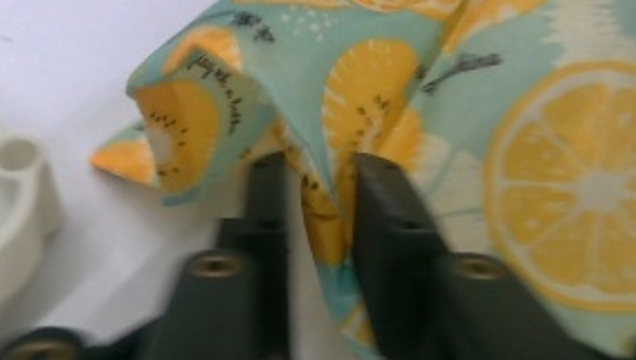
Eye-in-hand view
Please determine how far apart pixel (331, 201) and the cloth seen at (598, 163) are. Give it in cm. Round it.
The distance is about 6 centimeters.
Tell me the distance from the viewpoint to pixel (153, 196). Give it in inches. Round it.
Its depth is about 7 inches.
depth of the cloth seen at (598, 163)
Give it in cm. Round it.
Close to 11 centimeters.
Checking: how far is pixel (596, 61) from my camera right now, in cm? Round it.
11 centimeters or so.
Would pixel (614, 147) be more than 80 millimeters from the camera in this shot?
yep
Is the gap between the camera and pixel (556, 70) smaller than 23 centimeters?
yep
